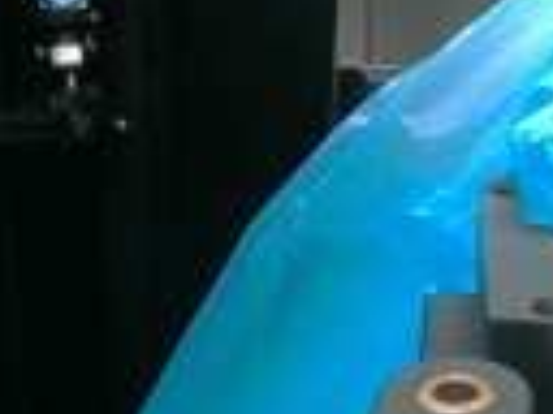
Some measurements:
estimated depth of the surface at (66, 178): 155.0 cm
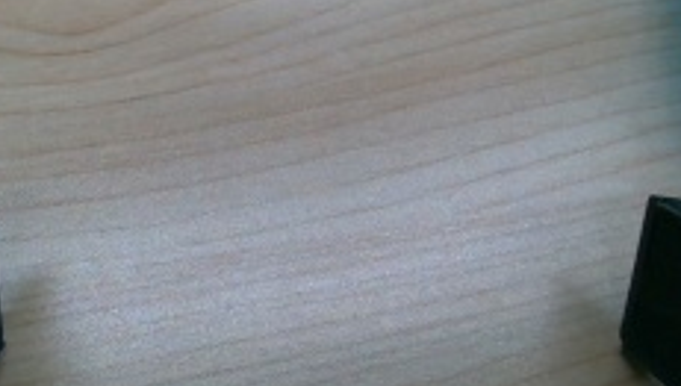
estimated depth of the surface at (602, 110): 12.2 cm
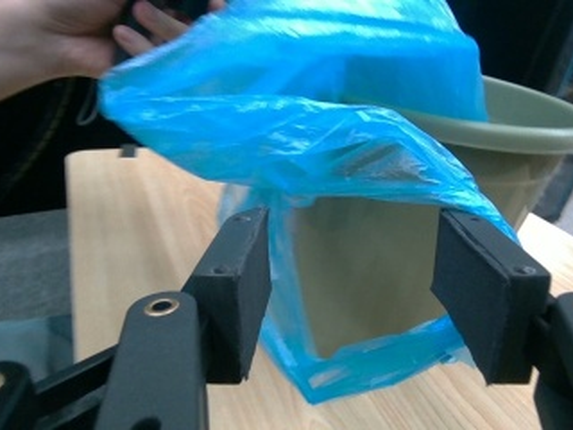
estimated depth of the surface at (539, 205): 175.5 cm
